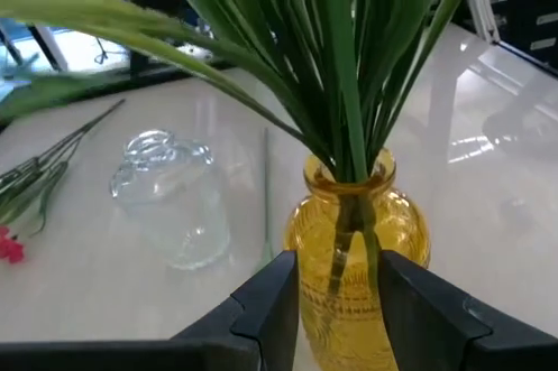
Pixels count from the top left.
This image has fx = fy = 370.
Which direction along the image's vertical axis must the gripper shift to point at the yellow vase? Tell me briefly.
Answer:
Up, as the camera sees it.
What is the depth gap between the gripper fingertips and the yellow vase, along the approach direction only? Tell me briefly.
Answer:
0.8 in more.
